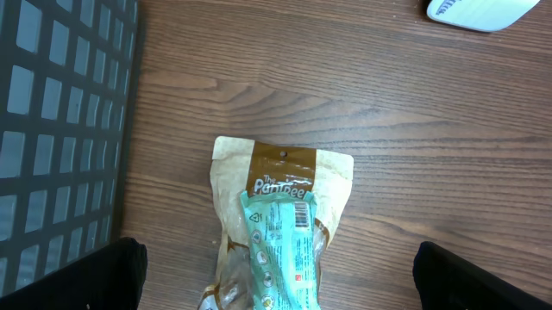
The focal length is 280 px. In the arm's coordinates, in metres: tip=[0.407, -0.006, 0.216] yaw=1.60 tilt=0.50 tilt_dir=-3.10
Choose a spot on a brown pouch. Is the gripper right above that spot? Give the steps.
Brown pouch: pixel (258, 168)
Where the gripper would land: (277, 197)
Error right in the picture ≈ -0.019 m
Error up in the picture ≈ 0.028 m
Picture right, in the arm's axes = (cos(yaw), sin(yaw)) = (cos(1.60), sin(1.60)) = (-0.029, 1.000)
Picture up, in the arm's axes = (-sin(yaw), cos(yaw)) = (-1.000, -0.029)
Move = error right × picture right + error up × picture up = -0.019 × (-0.029, 1.000) + 0.028 × (-1.000, -0.029) = (-0.027, -0.020) m
New position = tip + move = (0.407, -0.006) + (-0.027, -0.020) = (0.380, -0.026) m
Length of the move = √((-0.027)² + (-0.020)²) = 0.034 m
Lined up (within 0.02 m)? 0.034 ≥ 0.02, so no
